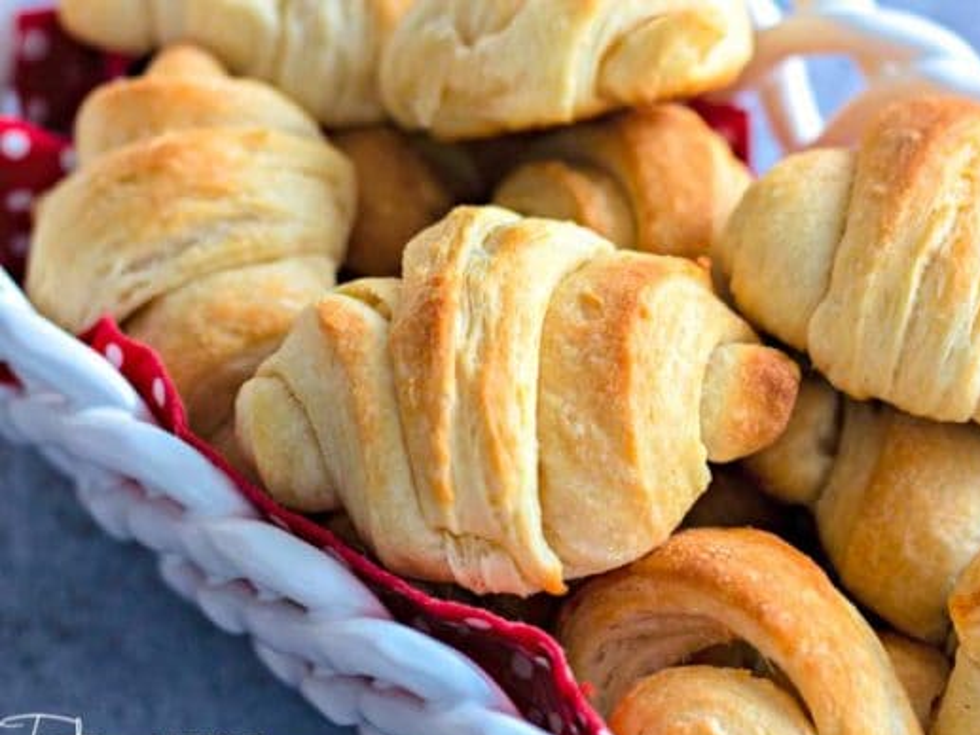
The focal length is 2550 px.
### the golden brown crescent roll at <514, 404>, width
6.5 cm

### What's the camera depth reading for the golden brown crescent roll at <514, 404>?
42.4 cm

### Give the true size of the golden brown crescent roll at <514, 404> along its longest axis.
9.5 cm

